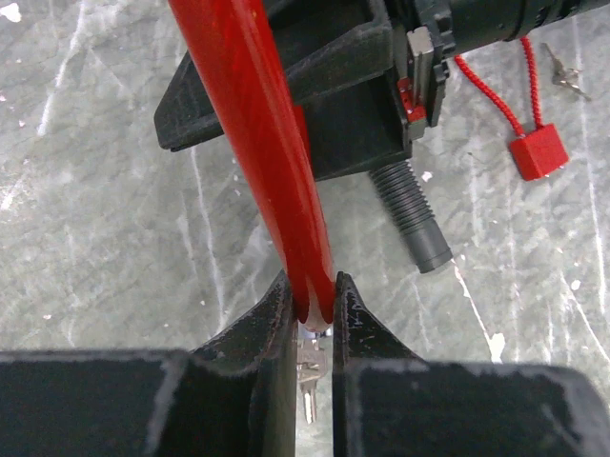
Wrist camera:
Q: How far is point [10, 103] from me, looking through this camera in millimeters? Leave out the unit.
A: 234
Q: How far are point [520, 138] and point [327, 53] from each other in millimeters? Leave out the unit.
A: 221
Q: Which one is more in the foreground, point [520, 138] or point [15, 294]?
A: point [15, 294]
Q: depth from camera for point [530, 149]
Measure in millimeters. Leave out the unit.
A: 271
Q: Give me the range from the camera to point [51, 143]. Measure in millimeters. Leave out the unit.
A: 236
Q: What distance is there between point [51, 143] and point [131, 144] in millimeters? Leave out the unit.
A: 40
